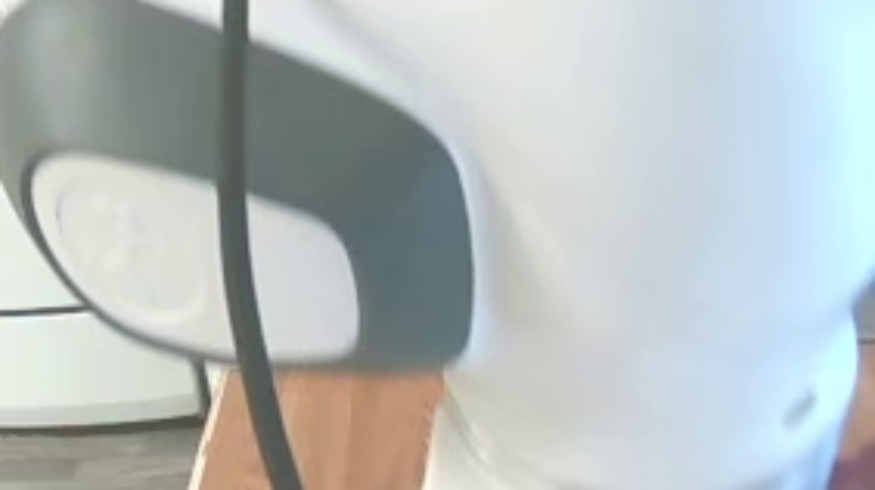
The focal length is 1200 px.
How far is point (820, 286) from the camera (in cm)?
20.1
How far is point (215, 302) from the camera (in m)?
0.227
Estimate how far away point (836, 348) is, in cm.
22.9
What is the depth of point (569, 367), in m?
0.223
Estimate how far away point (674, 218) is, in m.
0.188
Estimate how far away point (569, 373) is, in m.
0.225
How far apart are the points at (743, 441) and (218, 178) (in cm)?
11.1
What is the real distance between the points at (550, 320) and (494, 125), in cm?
4.0
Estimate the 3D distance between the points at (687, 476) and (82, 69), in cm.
13.6
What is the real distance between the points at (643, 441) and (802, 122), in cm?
7.3
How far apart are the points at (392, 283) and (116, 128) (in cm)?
5.5
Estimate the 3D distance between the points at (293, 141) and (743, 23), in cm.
7.1
